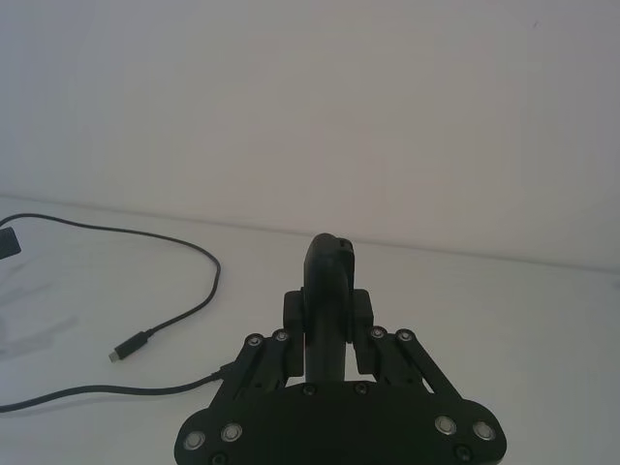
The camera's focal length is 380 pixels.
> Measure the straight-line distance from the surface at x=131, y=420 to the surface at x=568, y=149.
56.0 cm.
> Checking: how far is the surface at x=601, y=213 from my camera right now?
50.4 cm.
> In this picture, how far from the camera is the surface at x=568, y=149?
47.7 cm.
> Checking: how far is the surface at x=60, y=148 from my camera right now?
62.1 cm.
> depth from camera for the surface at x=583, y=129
46.2 cm.
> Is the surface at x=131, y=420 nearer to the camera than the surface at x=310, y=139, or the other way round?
The surface at x=131, y=420.
